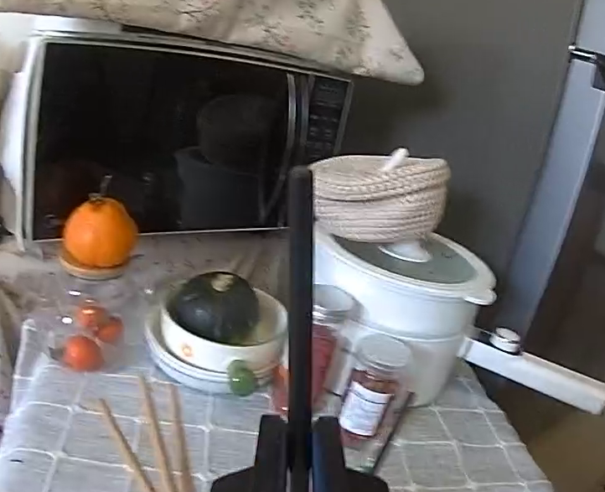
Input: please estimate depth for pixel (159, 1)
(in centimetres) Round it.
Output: Somewhere near 52cm.
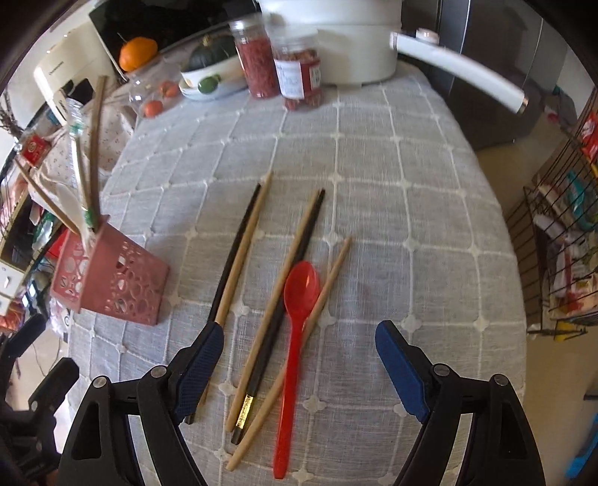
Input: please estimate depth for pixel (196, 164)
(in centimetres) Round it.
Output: Somewhere near 26cm.
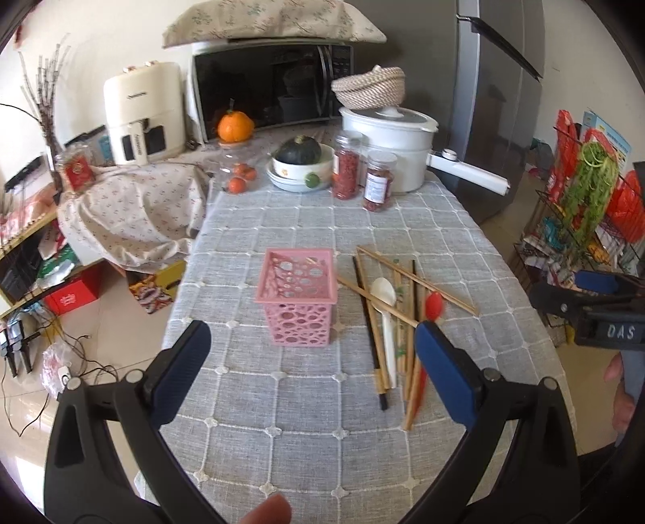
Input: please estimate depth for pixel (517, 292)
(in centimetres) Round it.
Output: Somewhere near 32cm.
